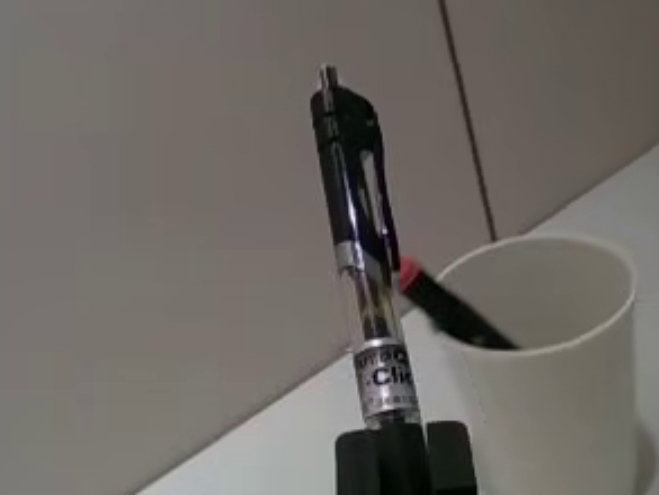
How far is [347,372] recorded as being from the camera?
55.4 centimetres

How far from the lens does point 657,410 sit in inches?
17.83

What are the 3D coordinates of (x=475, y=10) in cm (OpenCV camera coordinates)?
(9.5, -15.5, 56.4)

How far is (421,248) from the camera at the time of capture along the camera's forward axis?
0.592m

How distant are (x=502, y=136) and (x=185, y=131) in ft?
0.788

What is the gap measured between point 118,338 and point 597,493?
0.824 feet

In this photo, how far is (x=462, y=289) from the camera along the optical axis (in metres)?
0.401

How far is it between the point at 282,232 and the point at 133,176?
0.102m

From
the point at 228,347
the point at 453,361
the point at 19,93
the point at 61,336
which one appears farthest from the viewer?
the point at 228,347

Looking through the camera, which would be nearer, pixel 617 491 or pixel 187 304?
pixel 617 491

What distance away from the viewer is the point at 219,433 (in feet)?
1.747

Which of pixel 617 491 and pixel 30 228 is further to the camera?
pixel 30 228

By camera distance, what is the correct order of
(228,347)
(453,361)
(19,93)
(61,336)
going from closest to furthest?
1. (453,361)
2. (19,93)
3. (61,336)
4. (228,347)

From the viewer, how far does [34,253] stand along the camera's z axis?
17.32 inches

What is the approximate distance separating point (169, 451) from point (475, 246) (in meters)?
0.248

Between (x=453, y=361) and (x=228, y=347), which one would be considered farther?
(x=228, y=347)

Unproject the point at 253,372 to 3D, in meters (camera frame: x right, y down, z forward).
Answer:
(-0.045, 0.073, 0.537)

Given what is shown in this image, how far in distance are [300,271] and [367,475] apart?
37.8cm

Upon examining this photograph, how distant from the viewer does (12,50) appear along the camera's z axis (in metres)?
0.406

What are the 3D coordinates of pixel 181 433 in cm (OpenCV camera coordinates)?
(-8.3, 10.3, 51.7)

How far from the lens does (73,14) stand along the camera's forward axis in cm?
41.8

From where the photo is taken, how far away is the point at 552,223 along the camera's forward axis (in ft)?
2.061

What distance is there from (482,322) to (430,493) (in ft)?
0.681
